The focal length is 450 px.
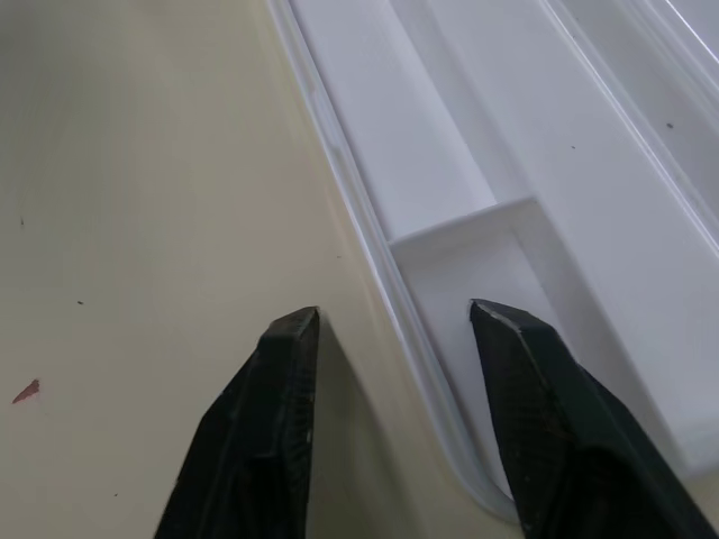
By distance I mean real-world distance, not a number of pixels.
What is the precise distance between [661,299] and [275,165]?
3.87 inches

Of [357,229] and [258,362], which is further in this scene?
[357,229]

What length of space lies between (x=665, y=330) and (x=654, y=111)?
58mm

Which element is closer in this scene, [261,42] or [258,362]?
[258,362]

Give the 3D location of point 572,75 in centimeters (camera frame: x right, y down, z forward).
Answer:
(6.0, -5.3, 12.0)

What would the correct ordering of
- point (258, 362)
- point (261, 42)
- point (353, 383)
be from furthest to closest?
point (261, 42), point (353, 383), point (258, 362)

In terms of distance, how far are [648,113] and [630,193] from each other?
0.02 meters

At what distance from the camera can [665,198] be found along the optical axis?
107 millimetres

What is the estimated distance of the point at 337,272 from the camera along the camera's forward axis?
0.10m

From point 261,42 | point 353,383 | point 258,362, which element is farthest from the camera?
point 261,42

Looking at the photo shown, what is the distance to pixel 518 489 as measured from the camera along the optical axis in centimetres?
7.4

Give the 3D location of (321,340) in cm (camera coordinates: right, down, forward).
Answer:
(-0.7, 1.6, 10.0)

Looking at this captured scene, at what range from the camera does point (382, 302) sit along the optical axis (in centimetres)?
10.2

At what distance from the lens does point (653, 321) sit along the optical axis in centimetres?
9.8

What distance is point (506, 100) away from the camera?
0.12 metres

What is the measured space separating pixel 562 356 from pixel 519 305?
0.03 m

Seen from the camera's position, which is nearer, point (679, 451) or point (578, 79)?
point (679, 451)

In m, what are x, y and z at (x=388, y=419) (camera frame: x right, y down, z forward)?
(0.007, 0.032, 0.093)

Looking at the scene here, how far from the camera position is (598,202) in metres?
0.11

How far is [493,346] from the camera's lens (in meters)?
0.08

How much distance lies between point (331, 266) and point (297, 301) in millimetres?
12

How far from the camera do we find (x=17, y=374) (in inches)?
3.98
